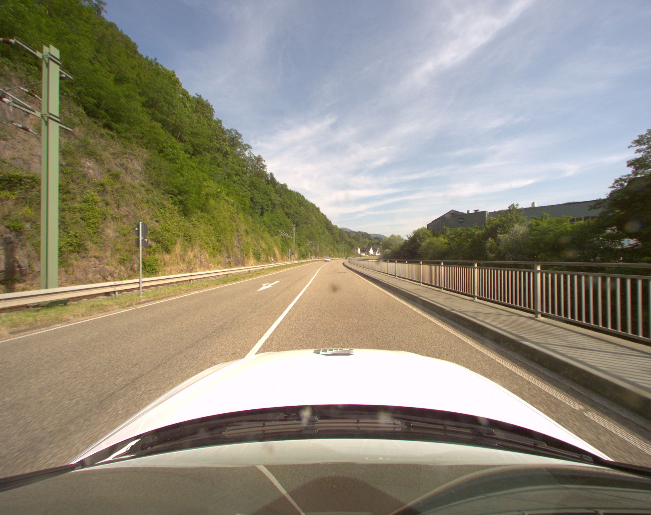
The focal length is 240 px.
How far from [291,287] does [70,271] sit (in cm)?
1245

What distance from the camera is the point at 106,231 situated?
52.9ft

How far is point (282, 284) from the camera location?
14.3 meters

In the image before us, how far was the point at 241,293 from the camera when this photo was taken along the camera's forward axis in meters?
10.5

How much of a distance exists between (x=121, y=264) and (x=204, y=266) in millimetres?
11112

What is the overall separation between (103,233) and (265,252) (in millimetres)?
41182

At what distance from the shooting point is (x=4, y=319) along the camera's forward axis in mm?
5198

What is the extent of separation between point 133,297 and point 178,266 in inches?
659

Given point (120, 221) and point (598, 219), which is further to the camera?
point (598, 219)

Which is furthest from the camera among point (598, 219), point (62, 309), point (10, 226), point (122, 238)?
point (598, 219)

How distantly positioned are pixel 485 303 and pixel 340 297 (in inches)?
185

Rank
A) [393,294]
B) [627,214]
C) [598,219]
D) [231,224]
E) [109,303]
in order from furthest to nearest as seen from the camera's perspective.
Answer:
[231,224] → [598,219] → [627,214] → [393,294] → [109,303]

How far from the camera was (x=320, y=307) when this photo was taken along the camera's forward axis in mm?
7297

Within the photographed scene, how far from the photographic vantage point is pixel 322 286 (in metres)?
12.8

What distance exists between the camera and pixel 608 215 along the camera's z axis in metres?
28.0

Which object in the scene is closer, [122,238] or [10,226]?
[10,226]

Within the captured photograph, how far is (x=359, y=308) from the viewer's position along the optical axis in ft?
23.5

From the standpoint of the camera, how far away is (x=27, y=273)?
11744mm

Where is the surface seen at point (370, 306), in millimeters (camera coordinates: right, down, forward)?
(1255, 1529, 7476)

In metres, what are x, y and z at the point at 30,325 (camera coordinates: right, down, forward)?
(-6.65, 1.52, 5.41)

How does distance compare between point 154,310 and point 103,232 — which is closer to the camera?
point 154,310

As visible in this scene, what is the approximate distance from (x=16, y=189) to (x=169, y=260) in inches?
445

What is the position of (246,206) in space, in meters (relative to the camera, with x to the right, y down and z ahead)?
(-18.67, -10.79, 54.04)
